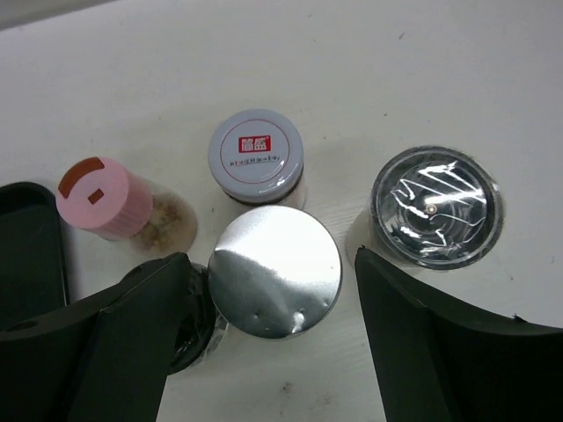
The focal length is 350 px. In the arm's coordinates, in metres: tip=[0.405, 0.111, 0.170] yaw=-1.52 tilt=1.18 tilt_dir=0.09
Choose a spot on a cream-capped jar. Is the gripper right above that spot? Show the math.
Cream-capped jar: pixel (255, 156)
Going straight down, the gripper lands at: (271, 258)
Gap right in the image ≈ -0.016 m
Gap up in the image ≈ 0.074 m
Image right, in the arm's axes = (cos(yaw), sin(yaw)) = (cos(-1.52), sin(-1.52)) = (0.051, -0.999)
Image up, in the arm's axes = (-sin(yaw), cos(yaw)) = (0.999, 0.051)
Move = gap right × image right + gap up × image up = -0.016 × (0.051, -0.999) + 0.074 × (0.999, 0.051) = (0.073, 0.020) m
Goal = tip + move = (0.405, 0.111) + (0.073, 0.020) = (0.478, 0.131) m
Distance to move = √(0.073² + 0.020²) = 0.076 m
Lined up (within 0.02 m)? 0.076 ≥ 0.02, so no
